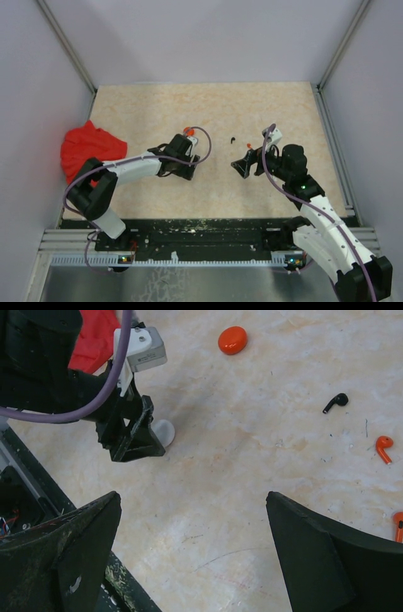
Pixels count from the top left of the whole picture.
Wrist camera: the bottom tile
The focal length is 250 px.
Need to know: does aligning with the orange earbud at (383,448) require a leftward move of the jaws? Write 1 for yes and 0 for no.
0
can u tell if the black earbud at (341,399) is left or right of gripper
Right.
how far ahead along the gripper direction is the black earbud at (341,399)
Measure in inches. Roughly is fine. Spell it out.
Seven inches.
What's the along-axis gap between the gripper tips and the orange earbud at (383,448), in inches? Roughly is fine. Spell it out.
Four inches.
